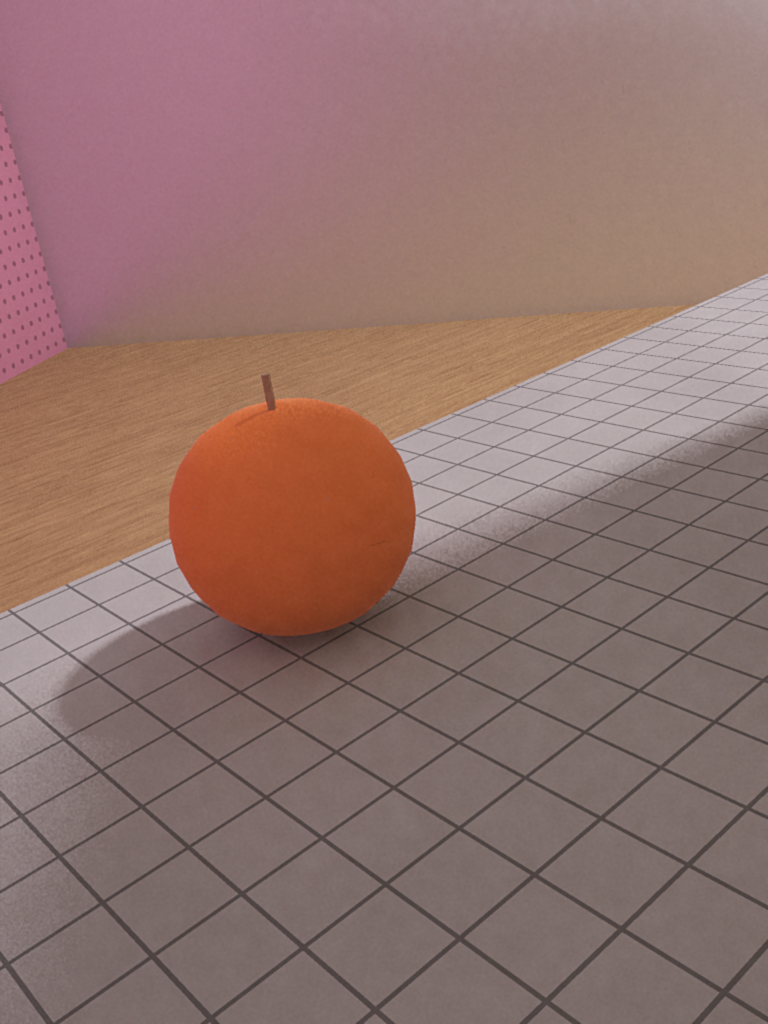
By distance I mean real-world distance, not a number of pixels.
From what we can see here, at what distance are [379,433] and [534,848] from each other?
0.125m

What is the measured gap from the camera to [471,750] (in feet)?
0.794

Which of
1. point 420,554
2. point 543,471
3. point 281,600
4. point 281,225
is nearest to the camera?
point 281,600

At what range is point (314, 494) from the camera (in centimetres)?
26.6

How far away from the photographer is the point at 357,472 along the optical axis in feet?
0.895

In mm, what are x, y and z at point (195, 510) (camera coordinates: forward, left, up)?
(274, 50, 0)

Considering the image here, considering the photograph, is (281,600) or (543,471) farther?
(543,471)

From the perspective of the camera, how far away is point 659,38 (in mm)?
2851

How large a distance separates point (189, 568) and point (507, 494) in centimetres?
13.5

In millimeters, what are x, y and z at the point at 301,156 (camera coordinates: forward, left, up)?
(3276, 260, 1120)

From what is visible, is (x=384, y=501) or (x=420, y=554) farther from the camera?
(x=420, y=554)

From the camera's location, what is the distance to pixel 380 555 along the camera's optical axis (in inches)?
10.93

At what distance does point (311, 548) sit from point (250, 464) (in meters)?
0.027

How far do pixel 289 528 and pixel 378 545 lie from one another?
2.6cm

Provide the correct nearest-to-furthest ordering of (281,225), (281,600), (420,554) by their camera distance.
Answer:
(281,600)
(420,554)
(281,225)

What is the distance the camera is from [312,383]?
2947mm

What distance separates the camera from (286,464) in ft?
0.879

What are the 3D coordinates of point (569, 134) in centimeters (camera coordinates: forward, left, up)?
(302.3, -53.9, 109.7)

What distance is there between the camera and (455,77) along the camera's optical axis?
9.991ft

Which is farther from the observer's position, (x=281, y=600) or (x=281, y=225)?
(x=281, y=225)

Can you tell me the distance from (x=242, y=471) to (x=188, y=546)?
2.7 centimetres

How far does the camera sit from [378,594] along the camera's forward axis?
28.7 cm

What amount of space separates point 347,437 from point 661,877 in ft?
0.443
